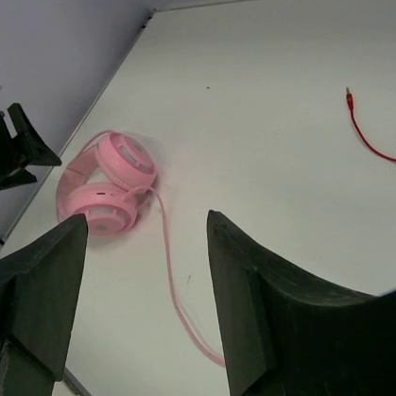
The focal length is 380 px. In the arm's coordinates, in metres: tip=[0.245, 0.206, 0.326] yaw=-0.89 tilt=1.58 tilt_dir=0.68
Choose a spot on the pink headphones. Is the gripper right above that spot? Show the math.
Pink headphones: at (106, 188)
Spot straight below the gripper: (332, 370)
Offset right in the image ≈ -0.211 m
Offset up in the image ≈ 0.237 m
Image right, in the arm's axes = (cos(yaw), sin(yaw)) = (cos(-0.89), sin(-0.89)) = (0.629, -0.777)
Image up, in the arm's axes = (-sin(yaw), cos(yaw)) = (0.777, 0.629)
Move = offset right · image right + offset up · image up = -0.211 · (0.629, -0.777) + 0.237 · (0.777, 0.629) = (0.051, 0.313) m
Target = tip + move = (0.245, 0.206) + (0.051, 0.313) = (0.296, 0.519) m
Distance to move = √(0.051² + 0.313²) = 0.317 m
Lined up (within 0.02 m)? 0.317 ≥ 0.02, so no
